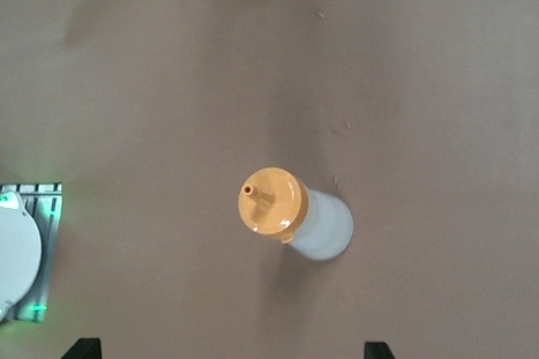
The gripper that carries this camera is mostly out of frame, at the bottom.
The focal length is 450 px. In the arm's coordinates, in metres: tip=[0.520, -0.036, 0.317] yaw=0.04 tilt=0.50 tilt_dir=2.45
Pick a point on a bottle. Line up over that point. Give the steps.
Bottle: pixel (282, 209)
Where the gripper would land: (373, 305)
Gap right in the picture ~ -0.039 m
Gap up in the picture ~ 0.079 m
Picture right, in the arm's axes = (cos(yaw), sin(yaw)) = (cos(0.04), sin(0.04)) = (0.999, 0.040)
Picture up, in the arm's axes = (-sin(yaw), cos(yaw)) = (-0.040, 0.999)
Move = gap right * picture right + gap up * picture up = -0.039 * (0.999, 0.040) + 0.079 * (-0.040, 0.999) = (-0.042, 0.077) m
New position = tip + move = (0.520, -0.036) + (-0.042, 0.077) = (0.478, 0.041) m
Length of the move = sqrt((-0.042)**2 + 0.077**2) = 0.088 m
Already lined up (within 0.02 m)? 0.088 >= 0.02, so no
